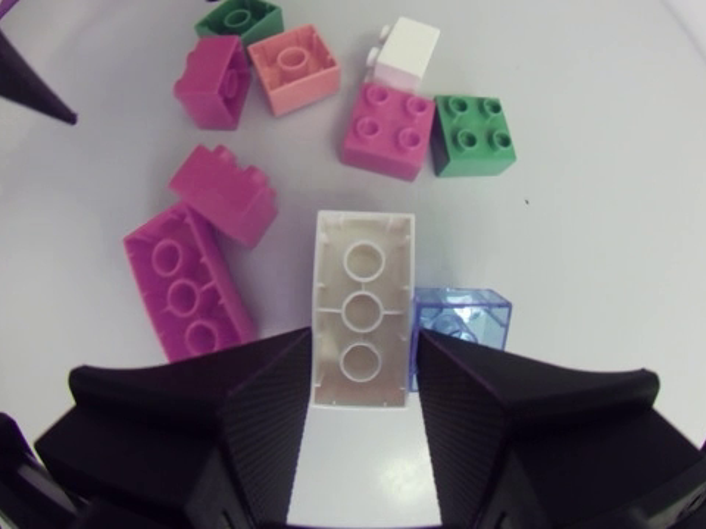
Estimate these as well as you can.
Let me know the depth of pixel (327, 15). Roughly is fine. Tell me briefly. Estimated at 0.15 meters.
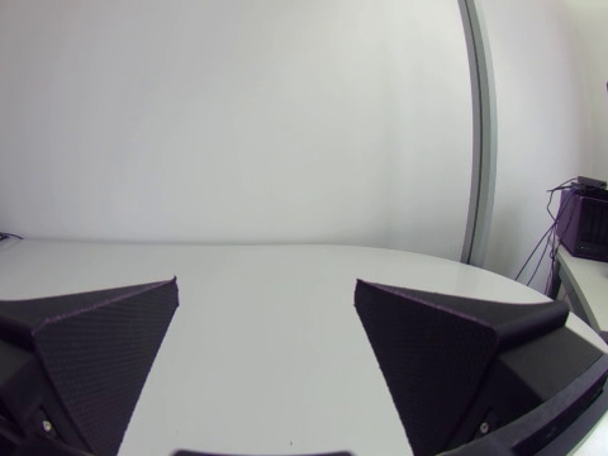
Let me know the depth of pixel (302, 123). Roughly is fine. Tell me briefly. Estimated at 0.74 meters.
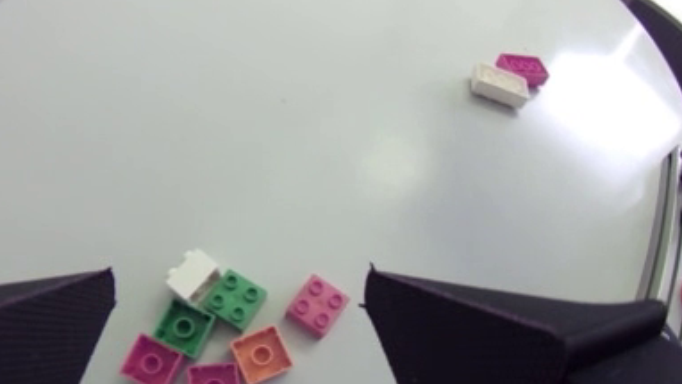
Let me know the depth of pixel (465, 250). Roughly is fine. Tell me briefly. Estimated at 0.32 meters.
